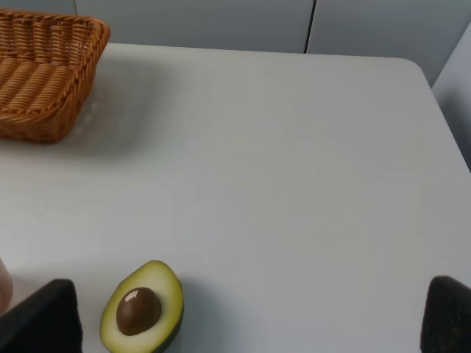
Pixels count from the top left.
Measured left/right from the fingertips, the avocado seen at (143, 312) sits 7.3 centimeters left.
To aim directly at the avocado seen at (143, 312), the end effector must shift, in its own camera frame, down.
